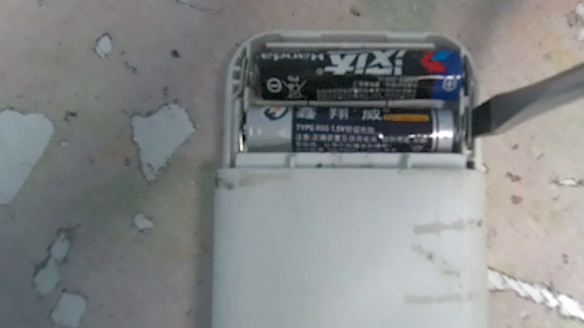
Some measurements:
What's the biggest dimension of the black battery at pixel (x=297, y=75)?
1) 4 cm 2) 3 cm

1

How far does the camera sit from the black battery at pixel (x=297, y=75)?
1) 5 cm 2) 10 cm

2

